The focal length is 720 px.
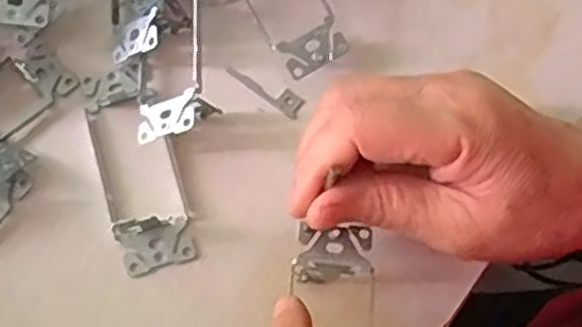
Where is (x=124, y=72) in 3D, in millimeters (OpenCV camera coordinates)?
(-85, -46, 362)

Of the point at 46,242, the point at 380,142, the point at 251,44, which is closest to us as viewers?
the point at 380,142

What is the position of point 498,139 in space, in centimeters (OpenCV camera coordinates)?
(7.8, -0.9, 27.6)

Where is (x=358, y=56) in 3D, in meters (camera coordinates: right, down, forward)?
(0.034, -0.055, 0.371)

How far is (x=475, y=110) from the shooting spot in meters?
0.277

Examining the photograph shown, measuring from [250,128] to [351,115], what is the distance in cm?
9.2

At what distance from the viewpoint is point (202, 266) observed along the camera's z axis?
0.334 m

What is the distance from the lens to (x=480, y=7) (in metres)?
0.385

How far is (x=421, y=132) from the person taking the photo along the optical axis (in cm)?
27.5

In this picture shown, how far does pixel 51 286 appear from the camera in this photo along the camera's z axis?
328 mm

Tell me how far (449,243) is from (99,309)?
15.7 cm

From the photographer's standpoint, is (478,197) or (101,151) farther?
(101,151)

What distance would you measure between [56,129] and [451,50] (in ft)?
0.671

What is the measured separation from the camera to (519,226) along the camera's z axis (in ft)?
0.941

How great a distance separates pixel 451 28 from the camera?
38.1cm

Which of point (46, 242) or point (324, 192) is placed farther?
point (46, 242)

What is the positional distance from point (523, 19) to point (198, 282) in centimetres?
21.7

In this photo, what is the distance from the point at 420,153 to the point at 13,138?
0.199 metres

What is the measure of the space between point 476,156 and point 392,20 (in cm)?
12.6

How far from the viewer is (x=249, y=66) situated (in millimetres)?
371

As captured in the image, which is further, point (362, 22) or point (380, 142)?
point (362, 22)

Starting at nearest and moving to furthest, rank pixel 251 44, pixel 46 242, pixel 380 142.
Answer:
1. pixel 380 142
2. pixel 46 242
3. pixel 251 44

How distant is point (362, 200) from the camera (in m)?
0.291
